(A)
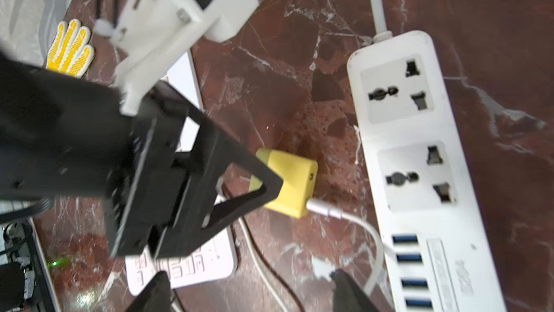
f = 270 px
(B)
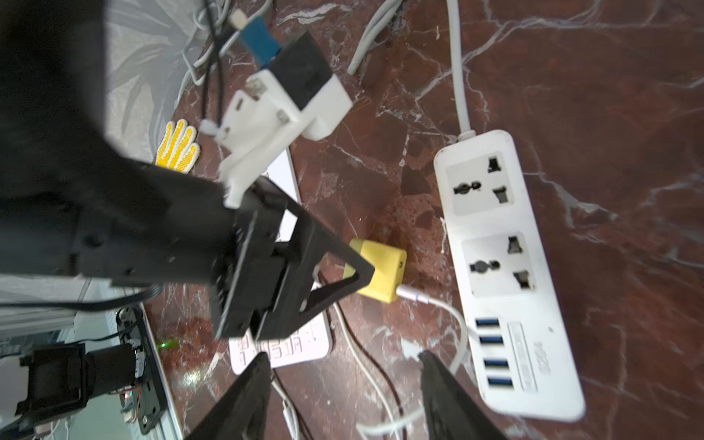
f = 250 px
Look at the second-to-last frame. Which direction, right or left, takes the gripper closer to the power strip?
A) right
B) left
A) right
